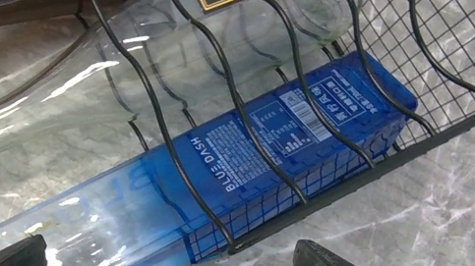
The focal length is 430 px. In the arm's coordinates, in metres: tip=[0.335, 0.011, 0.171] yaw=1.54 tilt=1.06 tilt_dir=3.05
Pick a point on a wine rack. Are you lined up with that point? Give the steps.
Wine rack: pixel (472, 43)
Going straight down, the gripper lands at: (155, 260)
Gap right in the image ~ 0.281 m
Gap up in the image ~ 0.195 m
Image right, in the arm's axes = (cos(yaw), sin(yaw)) = (cos(1.54), sin(1.54)) = (0.031, 1.000)
Image up, in the arm's axes = (-sin(yaw), cos(yaw)) = (-1.000, 0.031)
Move = gap right * image right + gap up * image up = 0.281 * (0.031, 1.000) + 0.195 * (-1.000, 0.031) = (-0.186, 0.287) m
New position = tip + move = (0.335, 0.011) + (-0.186, 0.287) = (0.149, 0.298) m
Length of the move = sqrt((-0.186)**2 + 0.287**2) = 0.342 m
Lined up (within 0.02 m)? 0.342 >= 0.02, so no
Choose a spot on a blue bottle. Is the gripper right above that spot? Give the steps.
Blue bottle: pixel (125, 227)
Going straight down, the gripper lands at: (155, 260)
Gap right in the image ~ -0.018 m
Gap up in the image ~ 0.018 m
Image right, in the arm's axes = (cos(yaw), sin(yaw)) = (cos(1.54), sin(1.54)) = (0.031, 1.000)
Image up, in the arm's axes = (-sin(yaw), cos(yaw)) = (-1.000, 0.031)
Move = gap right * image right + gap up * image up = -0.018 * (0.031, 1.000) + 0.018 * (-1.000, 0.031) = (-0.019, -0.017) m
New position = tip + move = (0.335, 0.011) + (-0.019, -0.017) = (0.316, -0.006) m
Length of the move = sqrt((-0.019)**2 + (-0.017)**2) = 0.025 m
Lined up (within 0.02 m)? 0.025 >= 0.02, so no
